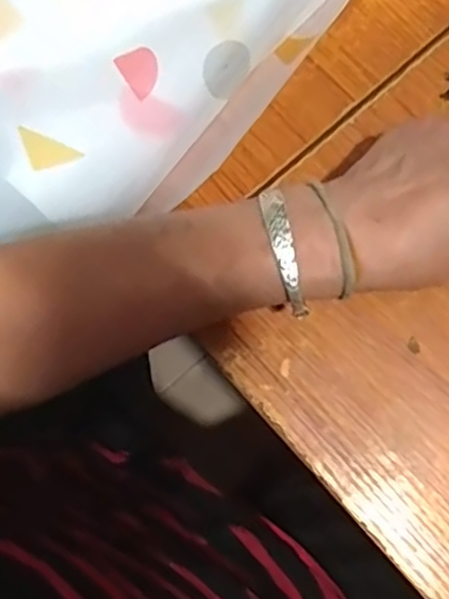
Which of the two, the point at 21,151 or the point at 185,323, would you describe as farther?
the point at 21,151

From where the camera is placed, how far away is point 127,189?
378 mm

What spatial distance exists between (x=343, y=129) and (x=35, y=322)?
0.670 ft

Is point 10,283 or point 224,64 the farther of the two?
point 224,64

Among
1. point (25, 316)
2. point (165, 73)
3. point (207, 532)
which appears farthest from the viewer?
point (207, 532)

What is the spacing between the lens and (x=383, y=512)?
35.0 centimetres

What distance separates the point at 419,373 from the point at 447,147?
126mm

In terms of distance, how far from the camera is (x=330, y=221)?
0.296 m

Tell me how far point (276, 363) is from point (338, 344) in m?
0.035

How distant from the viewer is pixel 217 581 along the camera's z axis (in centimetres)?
37.0

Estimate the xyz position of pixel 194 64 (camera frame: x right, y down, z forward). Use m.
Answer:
(-0.016, -0.127, 0.361)

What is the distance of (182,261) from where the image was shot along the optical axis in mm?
299

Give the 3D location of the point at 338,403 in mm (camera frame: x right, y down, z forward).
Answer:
(62, 56, 360)

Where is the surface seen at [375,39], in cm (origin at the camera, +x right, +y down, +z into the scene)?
(9.1, -15.6, 39.1)

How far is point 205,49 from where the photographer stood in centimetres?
36.2

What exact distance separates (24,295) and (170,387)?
653 mm

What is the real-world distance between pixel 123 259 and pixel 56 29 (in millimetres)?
170

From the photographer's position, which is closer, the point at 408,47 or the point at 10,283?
the point at 10,283

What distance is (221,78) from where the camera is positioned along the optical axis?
369 mm

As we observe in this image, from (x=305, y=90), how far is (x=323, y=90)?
0.034ft

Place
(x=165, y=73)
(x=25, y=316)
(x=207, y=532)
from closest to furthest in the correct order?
1. (x=25, y=316)
2. (x=165, y=73)
3. (x=207, y=532)

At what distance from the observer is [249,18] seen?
14.29 inches

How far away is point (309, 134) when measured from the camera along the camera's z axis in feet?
1.264
